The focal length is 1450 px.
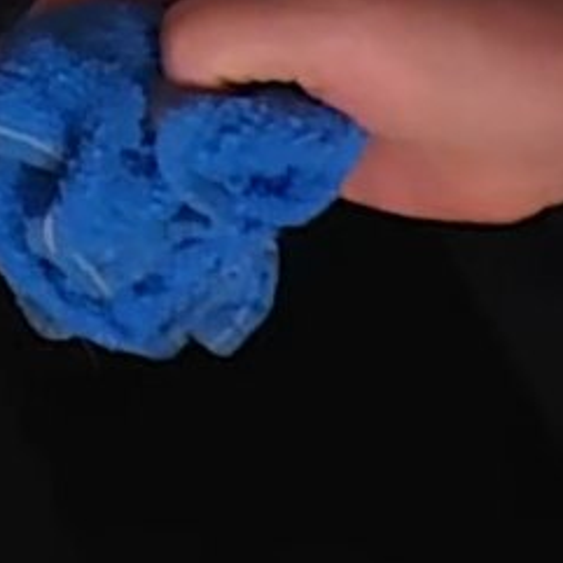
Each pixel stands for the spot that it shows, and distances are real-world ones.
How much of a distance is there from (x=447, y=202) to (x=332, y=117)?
0.172ft

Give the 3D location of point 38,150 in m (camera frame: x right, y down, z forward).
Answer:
(-0.053, -0.029, 0.313)

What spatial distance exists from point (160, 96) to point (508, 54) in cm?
7.8

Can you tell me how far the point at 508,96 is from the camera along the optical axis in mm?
324

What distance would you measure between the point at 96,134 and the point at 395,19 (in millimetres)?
69

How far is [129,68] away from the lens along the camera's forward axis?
0.315 metres

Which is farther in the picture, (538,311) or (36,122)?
(538,311)

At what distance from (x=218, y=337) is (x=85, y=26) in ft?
0.289

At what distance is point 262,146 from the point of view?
30.9 cm

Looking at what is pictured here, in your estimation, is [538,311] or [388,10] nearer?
[388,10]

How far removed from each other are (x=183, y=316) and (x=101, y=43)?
0.074 m

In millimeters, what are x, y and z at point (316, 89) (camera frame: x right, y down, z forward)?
(8, -42, 318)

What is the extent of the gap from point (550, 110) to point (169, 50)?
87mm

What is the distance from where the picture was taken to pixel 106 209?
1.031 feet

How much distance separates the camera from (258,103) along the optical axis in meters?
0.309

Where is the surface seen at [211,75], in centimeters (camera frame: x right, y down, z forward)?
(-1.5, -4.5, 31.2)

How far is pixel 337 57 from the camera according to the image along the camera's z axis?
311 mm

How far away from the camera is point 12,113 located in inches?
12.17

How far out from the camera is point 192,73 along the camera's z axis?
312 millimetres

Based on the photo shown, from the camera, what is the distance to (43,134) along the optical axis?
0.311m
